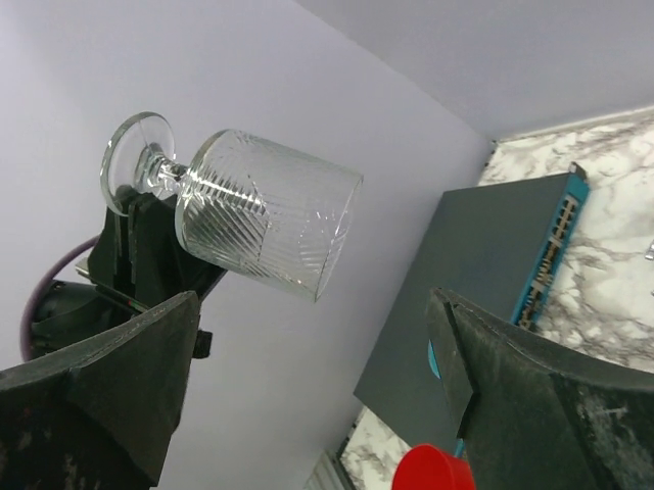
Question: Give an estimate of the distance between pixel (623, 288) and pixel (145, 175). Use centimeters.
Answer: 51.0 cm

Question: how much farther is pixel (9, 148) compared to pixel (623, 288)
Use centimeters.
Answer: 15.1 cm

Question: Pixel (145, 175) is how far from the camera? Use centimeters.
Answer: 20.9 cm

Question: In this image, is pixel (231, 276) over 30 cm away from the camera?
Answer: Yes

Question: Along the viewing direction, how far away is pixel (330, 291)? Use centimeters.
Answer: 78.9 cm

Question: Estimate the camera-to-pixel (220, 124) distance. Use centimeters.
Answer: 69.5 cm

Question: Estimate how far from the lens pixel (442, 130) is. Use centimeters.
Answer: 82.4 cm

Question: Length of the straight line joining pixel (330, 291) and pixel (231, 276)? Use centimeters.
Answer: 19.3 cm

